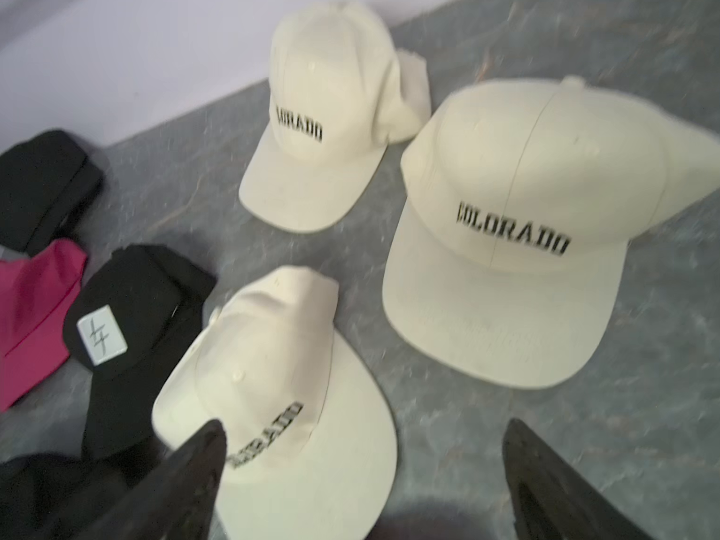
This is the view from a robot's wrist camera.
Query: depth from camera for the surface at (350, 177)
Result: roughly 0.333 m
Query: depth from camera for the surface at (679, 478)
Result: roughly 0.193 m
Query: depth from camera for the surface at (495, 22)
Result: roughly 0.337 m
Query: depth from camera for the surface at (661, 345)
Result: roughly 0.211 m
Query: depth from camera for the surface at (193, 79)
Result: roughly 0.474 m
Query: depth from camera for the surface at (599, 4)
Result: roughly 0.299 m
